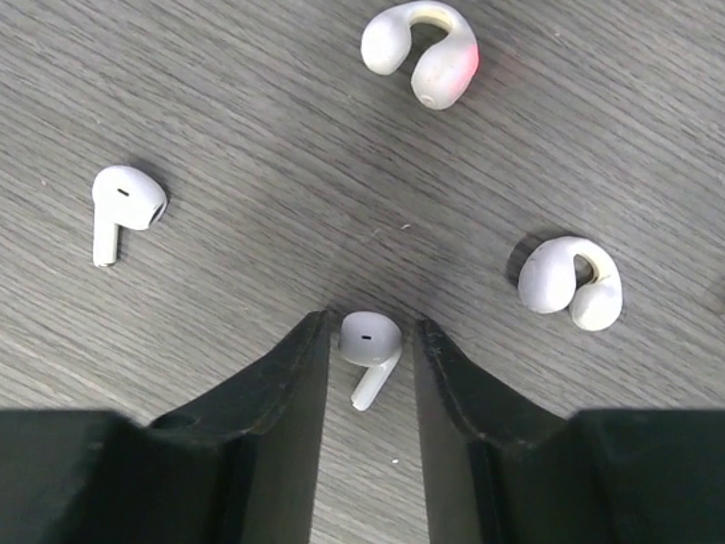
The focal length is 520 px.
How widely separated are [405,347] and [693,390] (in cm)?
8.5

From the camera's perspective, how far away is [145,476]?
4.0 cm

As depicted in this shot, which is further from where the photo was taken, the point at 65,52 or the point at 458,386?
the point at 65,52

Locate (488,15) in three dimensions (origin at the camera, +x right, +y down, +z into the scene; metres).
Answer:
(0.031, -0.063, 0.126)

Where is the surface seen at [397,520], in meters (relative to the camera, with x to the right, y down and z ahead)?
(0.011, 0.081, 0.169)

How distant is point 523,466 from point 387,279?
10.4 cm

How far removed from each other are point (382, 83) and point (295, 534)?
104mm

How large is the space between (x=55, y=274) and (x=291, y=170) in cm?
7.9

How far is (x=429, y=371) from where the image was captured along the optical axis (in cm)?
10.3

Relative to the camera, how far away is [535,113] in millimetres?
131

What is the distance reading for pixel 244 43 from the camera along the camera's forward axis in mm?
133

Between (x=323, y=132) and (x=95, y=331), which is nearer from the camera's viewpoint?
(x=323, y=132)

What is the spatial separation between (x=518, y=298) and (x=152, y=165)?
10.8 centimetres

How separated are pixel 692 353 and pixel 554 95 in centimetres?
8.3

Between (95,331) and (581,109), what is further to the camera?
(95,331)

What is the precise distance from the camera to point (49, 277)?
0.515 ft

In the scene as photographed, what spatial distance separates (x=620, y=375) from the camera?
148 millimetres

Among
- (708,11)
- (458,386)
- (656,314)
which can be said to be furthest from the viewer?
(656,314)

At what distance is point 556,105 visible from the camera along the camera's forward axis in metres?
0.130

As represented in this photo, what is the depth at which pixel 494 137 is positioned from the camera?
0.438ft

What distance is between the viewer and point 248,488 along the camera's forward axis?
0.057 metres

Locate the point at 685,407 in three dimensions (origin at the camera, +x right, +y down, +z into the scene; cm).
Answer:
(9.5, 4.0, 14.9)

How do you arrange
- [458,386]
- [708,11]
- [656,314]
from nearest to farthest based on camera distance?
[458,386]
[708,11]
[656,314]
